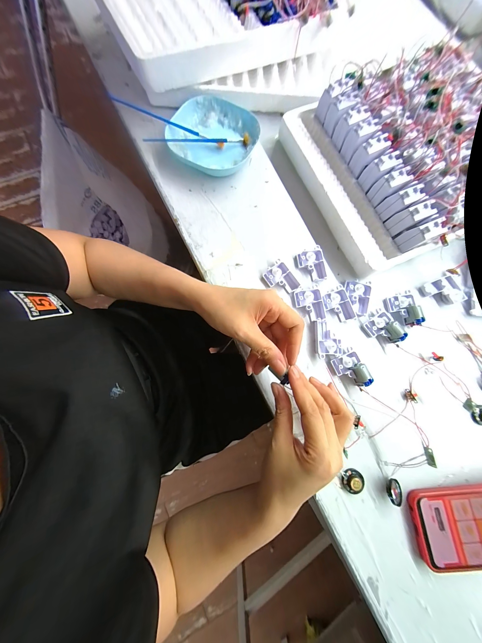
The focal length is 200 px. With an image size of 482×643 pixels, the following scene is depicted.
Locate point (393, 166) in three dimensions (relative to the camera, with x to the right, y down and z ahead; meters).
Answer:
(0.203, -0.206, 0.271)

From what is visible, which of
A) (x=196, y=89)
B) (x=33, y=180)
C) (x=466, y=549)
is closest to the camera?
(x=466, y=549)

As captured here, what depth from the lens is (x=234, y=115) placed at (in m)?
0.339

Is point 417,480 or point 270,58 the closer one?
point 417,480

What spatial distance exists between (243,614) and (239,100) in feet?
4.328

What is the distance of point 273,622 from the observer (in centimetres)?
82.0

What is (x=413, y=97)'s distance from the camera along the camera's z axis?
0.963 feet

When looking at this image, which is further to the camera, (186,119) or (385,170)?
(186,119)

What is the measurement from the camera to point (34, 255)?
215mm

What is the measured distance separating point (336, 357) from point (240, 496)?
21.5cm

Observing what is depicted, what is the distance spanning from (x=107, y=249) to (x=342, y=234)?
12.90 inches

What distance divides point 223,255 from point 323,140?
0.816ft

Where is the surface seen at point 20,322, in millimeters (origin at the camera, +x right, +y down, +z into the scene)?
(-187, 1, 172)

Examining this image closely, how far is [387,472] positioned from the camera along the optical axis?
250mm

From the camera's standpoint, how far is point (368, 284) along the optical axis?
294mm

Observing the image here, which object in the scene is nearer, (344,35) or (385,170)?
(385,170)

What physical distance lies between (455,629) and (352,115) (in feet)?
2.070

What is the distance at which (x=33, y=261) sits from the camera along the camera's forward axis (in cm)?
21.0

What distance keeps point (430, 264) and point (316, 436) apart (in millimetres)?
320

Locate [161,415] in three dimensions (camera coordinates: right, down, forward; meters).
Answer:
(-0.127, 0.150, 0.325)

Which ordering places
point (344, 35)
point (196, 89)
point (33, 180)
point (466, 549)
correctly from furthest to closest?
point (33, 180)
point (344, 35)
point (196, 89)
point (466, 549)

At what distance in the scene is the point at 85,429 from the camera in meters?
0.190

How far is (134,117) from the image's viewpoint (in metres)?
0.335
